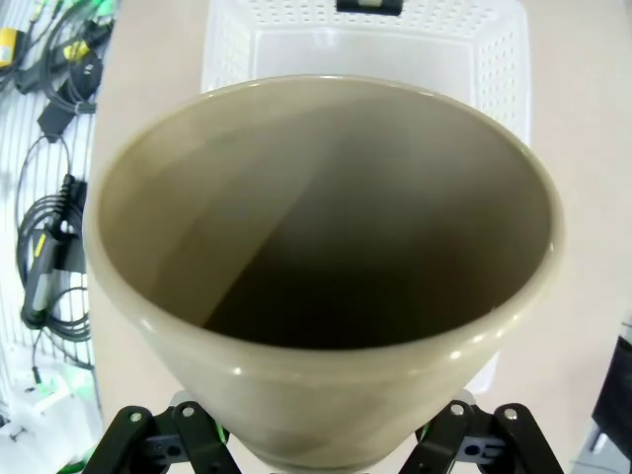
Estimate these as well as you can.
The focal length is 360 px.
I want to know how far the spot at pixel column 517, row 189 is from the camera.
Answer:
7.7 cm
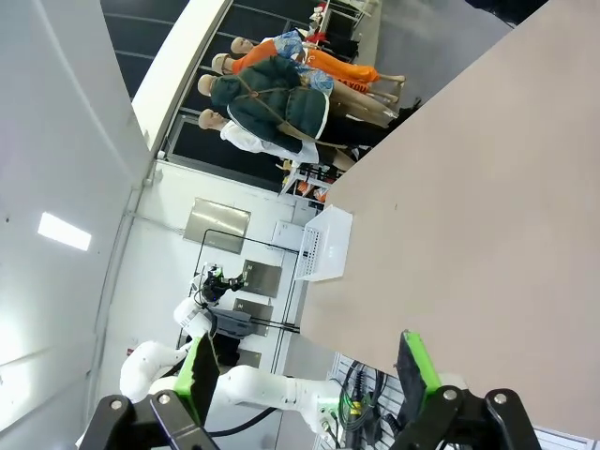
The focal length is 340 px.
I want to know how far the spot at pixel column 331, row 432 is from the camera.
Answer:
91.8 cm
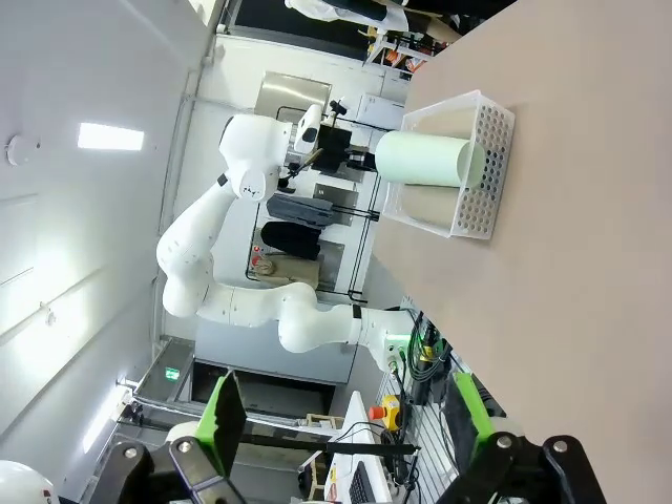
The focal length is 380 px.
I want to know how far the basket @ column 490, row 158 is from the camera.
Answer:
48.8 cm
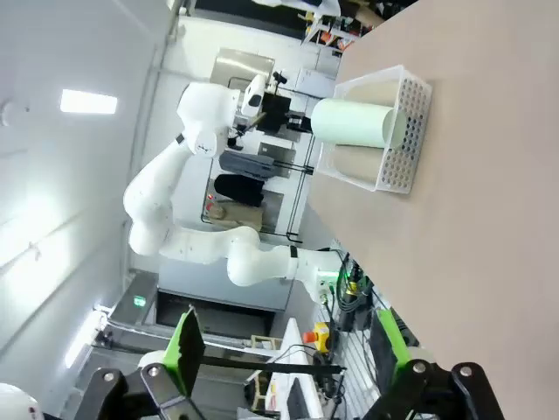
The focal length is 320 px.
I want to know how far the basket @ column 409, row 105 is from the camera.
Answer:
45.8 cm
